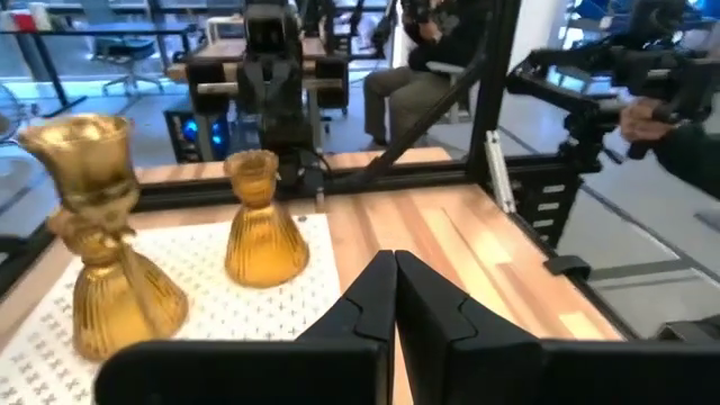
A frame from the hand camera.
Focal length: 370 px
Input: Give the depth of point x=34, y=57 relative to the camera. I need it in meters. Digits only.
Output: 4.187
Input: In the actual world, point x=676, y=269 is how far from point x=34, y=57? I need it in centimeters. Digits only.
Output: 630.5
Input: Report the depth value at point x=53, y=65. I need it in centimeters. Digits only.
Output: 426.6
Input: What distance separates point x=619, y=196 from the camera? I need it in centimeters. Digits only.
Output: 267.6
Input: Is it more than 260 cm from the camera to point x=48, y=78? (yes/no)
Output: Yes.
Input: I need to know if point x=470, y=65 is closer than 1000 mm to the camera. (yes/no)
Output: Yes.
